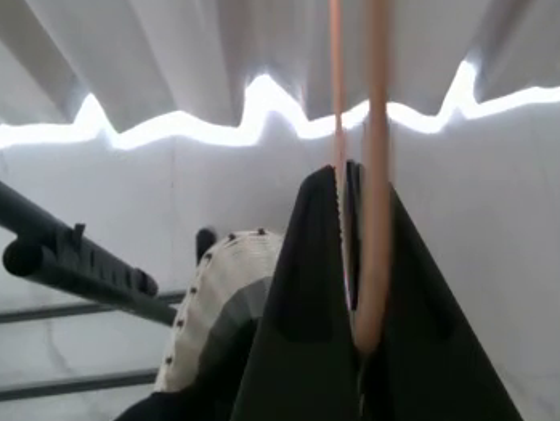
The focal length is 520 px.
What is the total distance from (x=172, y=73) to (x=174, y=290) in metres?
0.417

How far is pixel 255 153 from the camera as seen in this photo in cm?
110.2

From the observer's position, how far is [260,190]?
108.2cm

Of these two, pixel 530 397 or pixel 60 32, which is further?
pixel 530 397

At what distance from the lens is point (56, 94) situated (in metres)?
0.968

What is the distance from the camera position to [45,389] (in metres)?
0.983

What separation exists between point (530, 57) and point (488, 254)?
1.323ft

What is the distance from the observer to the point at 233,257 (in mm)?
641

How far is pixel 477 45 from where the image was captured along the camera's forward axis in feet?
3.186

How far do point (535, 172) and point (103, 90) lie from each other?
894 mm

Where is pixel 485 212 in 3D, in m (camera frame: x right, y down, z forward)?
(0.432, 0.004, 1.077)

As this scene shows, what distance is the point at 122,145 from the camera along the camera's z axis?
110.2 cm

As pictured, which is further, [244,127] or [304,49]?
[244,127]

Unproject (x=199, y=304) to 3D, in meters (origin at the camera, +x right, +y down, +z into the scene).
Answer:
(-0.093, 0.108, 0.614)

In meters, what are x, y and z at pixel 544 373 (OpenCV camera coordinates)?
(0.518, 0.319, 1.002)

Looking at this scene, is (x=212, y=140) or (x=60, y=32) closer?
(x=60, y=32)

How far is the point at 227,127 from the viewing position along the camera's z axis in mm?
1099

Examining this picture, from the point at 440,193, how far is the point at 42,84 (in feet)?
2.626

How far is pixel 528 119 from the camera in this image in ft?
3.692

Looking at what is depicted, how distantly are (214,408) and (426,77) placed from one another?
0.731 metres

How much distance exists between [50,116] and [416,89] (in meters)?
0.731
